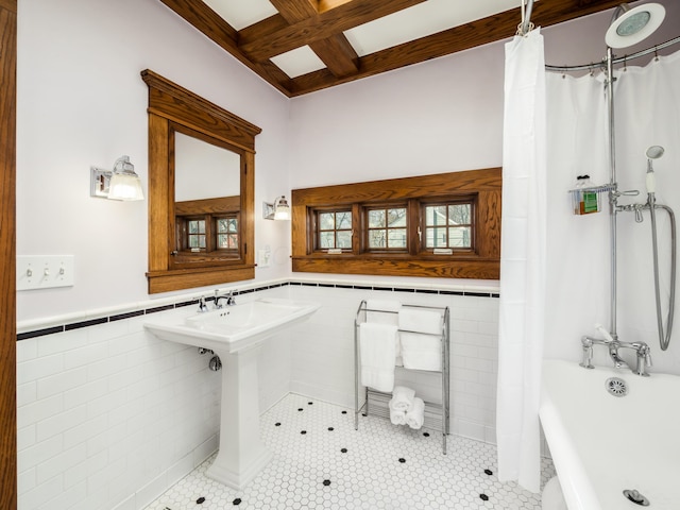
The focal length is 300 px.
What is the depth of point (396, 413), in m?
1.94
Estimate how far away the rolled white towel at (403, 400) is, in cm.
199.3
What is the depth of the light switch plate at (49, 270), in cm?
114.0
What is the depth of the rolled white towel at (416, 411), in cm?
192.8
